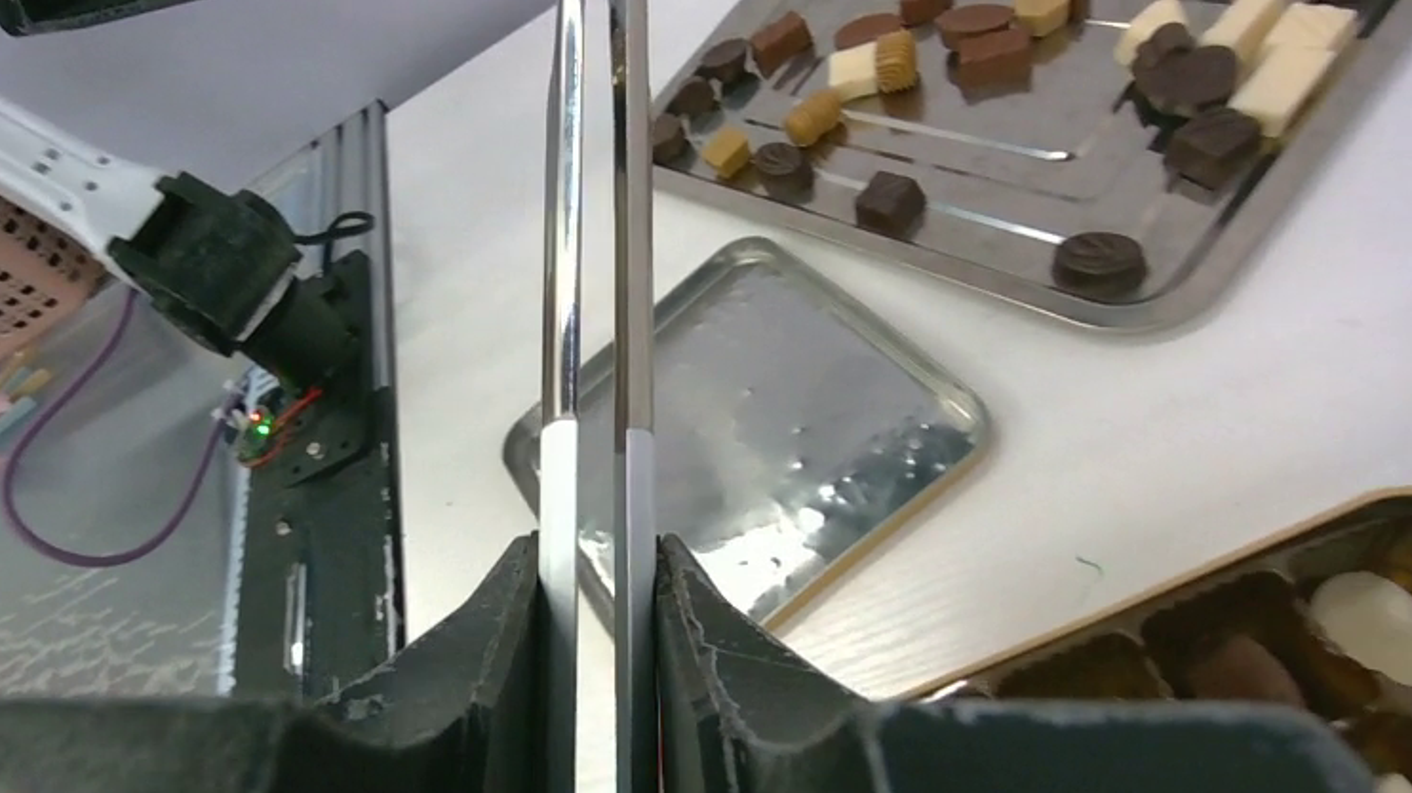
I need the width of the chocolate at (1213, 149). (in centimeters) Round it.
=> 3 cm.
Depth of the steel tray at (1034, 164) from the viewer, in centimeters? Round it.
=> 39 cm.
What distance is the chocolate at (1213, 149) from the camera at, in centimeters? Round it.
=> 34 cm.
